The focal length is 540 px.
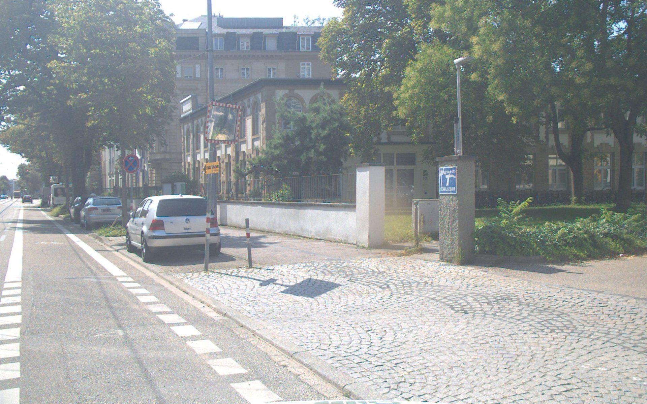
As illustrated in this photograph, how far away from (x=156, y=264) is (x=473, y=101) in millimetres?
12342

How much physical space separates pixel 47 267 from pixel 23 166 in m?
65.4

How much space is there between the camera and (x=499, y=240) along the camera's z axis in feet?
33.3

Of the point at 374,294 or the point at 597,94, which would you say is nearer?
the point at 374,294

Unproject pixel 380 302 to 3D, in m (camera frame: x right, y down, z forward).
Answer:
(0.72, 1.37, 7.53)

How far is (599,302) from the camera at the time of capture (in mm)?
6813

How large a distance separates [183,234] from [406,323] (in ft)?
22.6

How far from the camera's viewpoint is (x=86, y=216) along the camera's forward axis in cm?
2416

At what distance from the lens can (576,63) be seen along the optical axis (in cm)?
1435

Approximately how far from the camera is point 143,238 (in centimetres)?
1197

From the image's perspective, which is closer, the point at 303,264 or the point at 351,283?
the point at 351,283

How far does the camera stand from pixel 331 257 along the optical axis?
1164 cm

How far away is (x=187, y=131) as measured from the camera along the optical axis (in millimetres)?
50488

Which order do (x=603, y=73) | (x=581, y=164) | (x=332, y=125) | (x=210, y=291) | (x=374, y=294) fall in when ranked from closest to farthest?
(x=374, y=294) → (x=210, y=291) → (x=603, y=73) → (x=332, y=125) → (x=581, y=164)

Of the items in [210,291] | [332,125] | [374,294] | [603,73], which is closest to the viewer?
[374,294]

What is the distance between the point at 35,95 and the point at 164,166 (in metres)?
26.5

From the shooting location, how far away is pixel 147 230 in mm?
11937

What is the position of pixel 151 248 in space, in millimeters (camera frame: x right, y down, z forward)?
(-3866, 1036, 11872)

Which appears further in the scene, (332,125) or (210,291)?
(332,125)

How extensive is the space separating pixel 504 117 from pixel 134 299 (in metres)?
14.0

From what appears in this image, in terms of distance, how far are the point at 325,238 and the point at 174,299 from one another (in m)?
7.25

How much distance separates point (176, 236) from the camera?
11824 mm

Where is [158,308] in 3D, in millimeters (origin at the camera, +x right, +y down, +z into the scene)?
(-2276, 1402, 7255)
